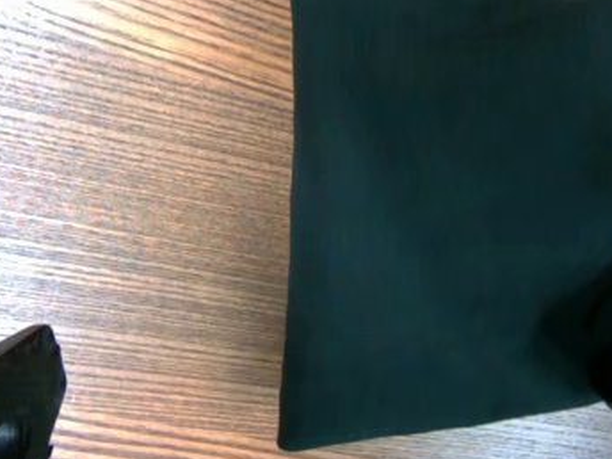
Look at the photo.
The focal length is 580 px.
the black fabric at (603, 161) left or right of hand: right
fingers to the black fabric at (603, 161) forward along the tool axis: 11.9 centimeters
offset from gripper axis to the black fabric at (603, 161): right by 9.6 centimeters / down by 2.5 centimeters
